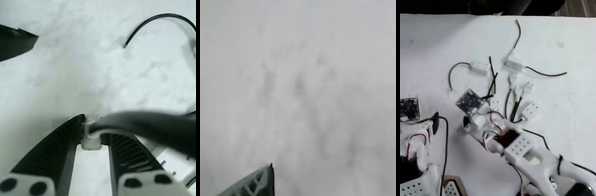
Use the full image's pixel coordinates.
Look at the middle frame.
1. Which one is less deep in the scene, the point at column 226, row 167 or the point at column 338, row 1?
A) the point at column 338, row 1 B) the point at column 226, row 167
B
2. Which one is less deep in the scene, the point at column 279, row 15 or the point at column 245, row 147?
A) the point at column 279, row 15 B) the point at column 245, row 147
B
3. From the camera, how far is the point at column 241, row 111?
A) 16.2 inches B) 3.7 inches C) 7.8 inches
C
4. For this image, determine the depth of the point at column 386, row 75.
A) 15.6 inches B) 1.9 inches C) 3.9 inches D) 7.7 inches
D
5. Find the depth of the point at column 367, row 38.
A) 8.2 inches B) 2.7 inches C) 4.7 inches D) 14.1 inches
A
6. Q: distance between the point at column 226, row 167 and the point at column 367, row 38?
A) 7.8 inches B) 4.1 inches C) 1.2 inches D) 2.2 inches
B
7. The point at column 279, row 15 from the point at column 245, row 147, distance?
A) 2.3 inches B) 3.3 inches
B
